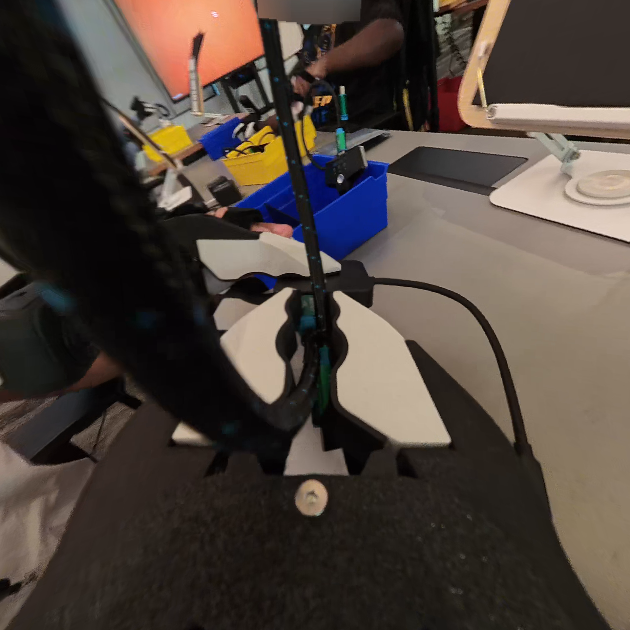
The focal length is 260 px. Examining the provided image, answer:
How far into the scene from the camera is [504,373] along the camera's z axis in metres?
0.248

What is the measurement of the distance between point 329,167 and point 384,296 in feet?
0.862

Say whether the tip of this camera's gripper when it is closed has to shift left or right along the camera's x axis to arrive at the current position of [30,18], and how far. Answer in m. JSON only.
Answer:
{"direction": "left", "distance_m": 0.029}

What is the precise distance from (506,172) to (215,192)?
0.792 meters

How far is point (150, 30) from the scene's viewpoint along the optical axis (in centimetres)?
259.2

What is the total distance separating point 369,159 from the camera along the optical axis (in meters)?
0.682

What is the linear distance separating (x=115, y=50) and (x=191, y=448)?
5.104 metres

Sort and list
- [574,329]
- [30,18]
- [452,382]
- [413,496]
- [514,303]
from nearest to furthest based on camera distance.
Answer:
[30,18] → [413,496] → [452,382] → [574,329] → [514,303]

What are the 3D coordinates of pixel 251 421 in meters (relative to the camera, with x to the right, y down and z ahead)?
(-0.015, 0.026, 0.064)

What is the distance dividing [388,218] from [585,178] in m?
0.265

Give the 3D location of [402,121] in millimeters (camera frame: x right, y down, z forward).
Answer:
(397, -881, 1202)

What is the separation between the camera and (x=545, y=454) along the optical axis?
205 millimetres

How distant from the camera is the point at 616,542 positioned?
0.167 meters

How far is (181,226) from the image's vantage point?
0.164 m

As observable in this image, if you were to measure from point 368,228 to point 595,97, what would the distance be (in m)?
0.267

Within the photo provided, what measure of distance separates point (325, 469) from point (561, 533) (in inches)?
6.75

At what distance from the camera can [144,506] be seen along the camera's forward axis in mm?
51

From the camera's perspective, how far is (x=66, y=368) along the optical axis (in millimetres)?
117

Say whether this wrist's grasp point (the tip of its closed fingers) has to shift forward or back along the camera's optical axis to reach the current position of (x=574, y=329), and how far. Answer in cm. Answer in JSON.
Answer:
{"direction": "forward", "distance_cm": 11.2}

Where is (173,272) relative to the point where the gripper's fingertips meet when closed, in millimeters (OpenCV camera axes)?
(-23, 3, -99)

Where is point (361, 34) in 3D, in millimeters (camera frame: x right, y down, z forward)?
(161, -973, 916)

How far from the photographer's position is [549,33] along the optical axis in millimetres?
267

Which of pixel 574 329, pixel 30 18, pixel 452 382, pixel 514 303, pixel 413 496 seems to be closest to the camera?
pixel 30 18

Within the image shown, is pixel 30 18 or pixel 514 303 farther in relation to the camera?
pixel 514 303

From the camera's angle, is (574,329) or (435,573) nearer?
(435,573)

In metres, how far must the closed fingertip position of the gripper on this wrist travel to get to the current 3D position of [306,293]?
0.016
